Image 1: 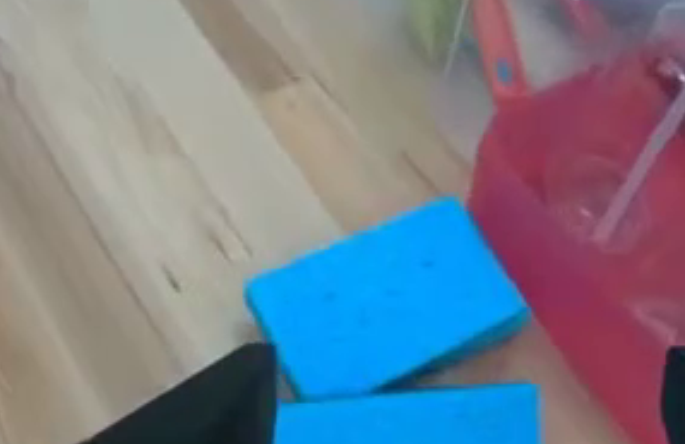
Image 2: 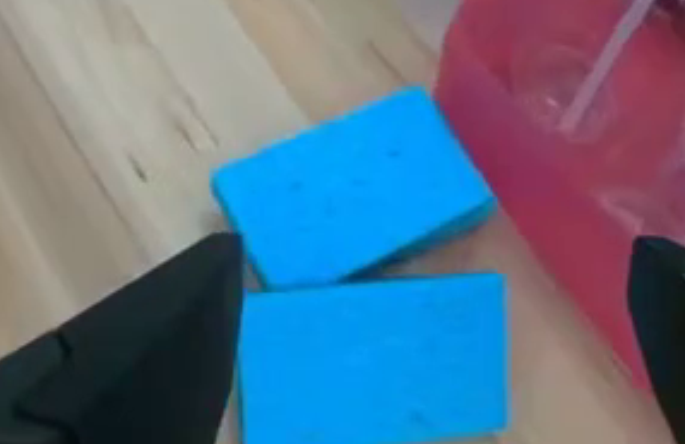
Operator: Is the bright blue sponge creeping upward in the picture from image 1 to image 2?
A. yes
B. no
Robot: A
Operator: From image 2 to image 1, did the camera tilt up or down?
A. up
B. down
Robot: A
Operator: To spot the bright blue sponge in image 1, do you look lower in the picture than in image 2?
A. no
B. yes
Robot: B
